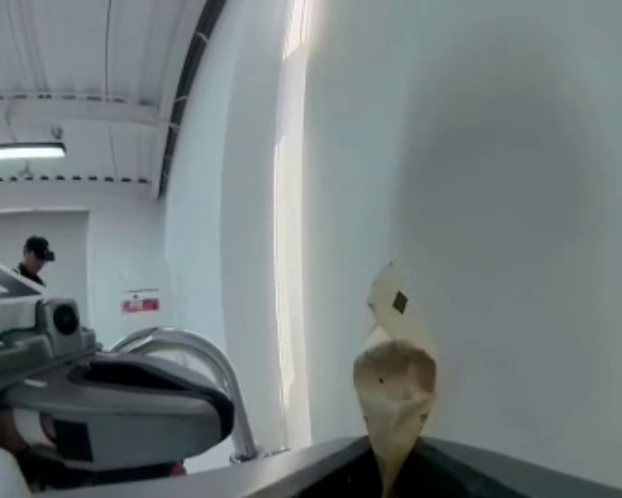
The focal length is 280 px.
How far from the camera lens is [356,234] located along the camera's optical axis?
44.3cm

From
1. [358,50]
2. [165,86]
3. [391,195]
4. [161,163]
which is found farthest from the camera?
[161,163]

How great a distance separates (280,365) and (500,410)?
443mm

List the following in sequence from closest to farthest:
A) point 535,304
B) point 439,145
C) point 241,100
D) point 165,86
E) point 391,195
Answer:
point 535,304 < point 439,145 < point 391,195 < point 241,100 < point 165,86

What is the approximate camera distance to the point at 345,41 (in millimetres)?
535

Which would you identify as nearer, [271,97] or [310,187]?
[310,187]

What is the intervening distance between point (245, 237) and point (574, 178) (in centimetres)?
52.9

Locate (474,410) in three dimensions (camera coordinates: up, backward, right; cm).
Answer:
(-17.9, -24.1, 17.6)

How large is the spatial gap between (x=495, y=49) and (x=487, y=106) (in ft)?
0.265

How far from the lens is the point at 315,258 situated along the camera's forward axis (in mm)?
545

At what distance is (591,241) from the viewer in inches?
6.45

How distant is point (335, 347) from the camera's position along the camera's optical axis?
47.3 cm

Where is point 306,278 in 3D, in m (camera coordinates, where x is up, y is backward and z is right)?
(-0.059, -0.569, -0.010)

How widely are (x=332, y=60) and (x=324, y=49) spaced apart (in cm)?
6.9

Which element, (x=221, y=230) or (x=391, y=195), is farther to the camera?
(x=221, y=230)

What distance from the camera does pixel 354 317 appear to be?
0.434 metres

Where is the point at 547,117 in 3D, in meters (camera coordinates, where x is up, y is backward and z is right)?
(0.144, -0.206, 0.220)

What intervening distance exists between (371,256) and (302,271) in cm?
20.4

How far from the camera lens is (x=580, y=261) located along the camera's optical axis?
0.560 feet

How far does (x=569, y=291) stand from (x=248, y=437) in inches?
13.88

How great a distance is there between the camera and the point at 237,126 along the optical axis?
59.2cm

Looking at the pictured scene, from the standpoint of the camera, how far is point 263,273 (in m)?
0.576
